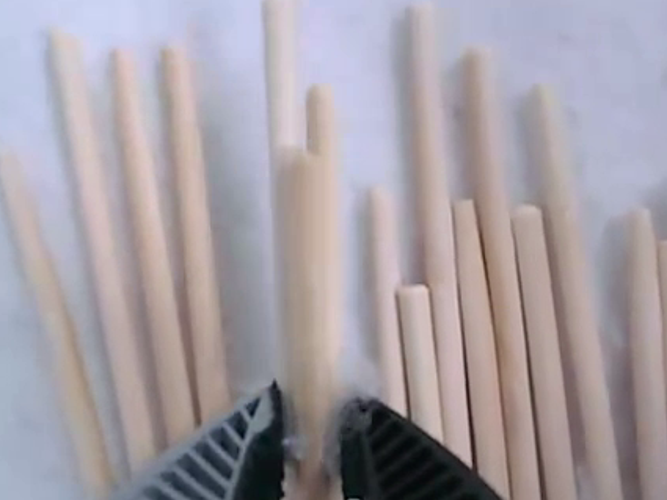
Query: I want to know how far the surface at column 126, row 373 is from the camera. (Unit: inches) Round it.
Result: 5 inches
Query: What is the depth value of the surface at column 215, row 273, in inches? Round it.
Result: 5 inches
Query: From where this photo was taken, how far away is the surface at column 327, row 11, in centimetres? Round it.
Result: 14 centimetres
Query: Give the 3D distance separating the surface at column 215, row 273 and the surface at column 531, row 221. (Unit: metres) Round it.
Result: 0.06 metres
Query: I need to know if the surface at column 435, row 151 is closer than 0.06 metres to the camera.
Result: no
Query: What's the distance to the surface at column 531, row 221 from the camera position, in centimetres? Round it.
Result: 14 centimetres
